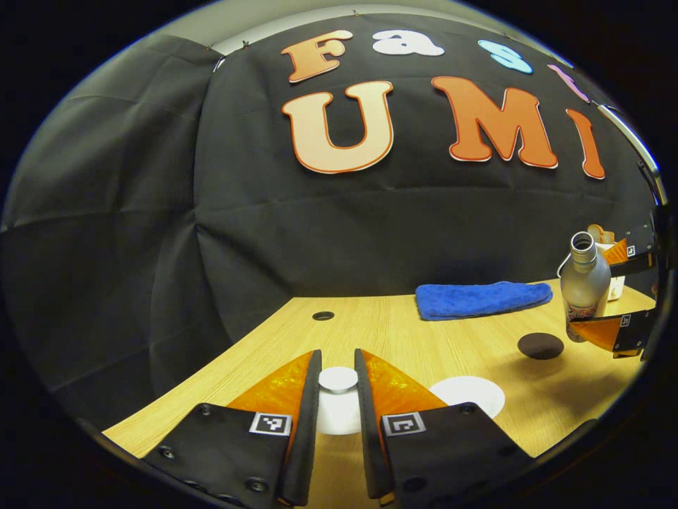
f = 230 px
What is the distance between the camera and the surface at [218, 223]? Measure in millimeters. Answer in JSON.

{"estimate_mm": 604}

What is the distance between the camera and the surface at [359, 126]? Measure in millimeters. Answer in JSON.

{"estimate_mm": 508}

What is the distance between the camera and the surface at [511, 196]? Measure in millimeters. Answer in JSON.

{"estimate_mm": 467}

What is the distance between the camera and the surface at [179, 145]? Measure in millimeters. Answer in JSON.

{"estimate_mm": 482}

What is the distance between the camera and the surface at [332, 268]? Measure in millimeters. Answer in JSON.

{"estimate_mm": 634}

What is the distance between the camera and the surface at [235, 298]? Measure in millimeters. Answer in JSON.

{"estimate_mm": 663}

